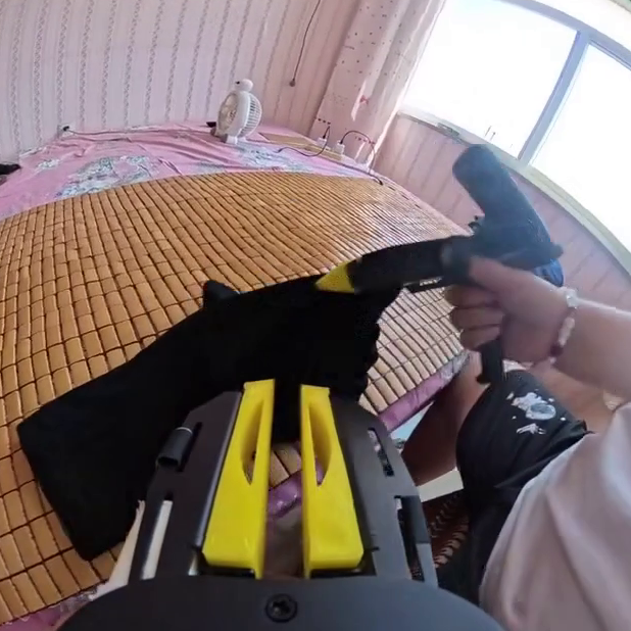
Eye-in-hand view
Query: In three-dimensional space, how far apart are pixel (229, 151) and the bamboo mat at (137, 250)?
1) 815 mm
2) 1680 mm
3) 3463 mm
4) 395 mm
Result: 1)
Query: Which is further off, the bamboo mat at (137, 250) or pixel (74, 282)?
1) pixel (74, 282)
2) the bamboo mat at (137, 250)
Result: 2)
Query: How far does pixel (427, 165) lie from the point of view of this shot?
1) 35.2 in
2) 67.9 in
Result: 2)
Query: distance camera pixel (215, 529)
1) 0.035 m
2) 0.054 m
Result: 2)
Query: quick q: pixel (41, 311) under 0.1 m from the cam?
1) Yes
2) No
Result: 2)
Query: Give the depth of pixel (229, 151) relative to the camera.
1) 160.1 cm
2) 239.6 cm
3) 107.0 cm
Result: 3)
